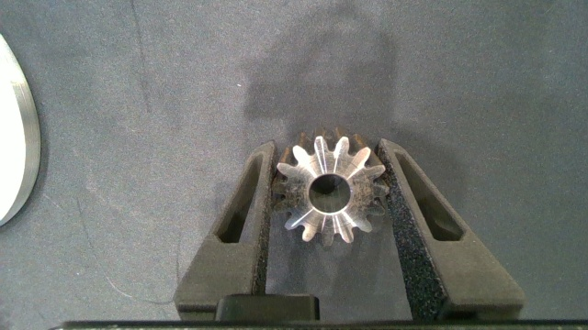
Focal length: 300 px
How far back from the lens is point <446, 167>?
The depth is 5.0 in.

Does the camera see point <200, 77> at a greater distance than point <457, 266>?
Yes.

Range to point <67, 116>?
Around 5.2 in.

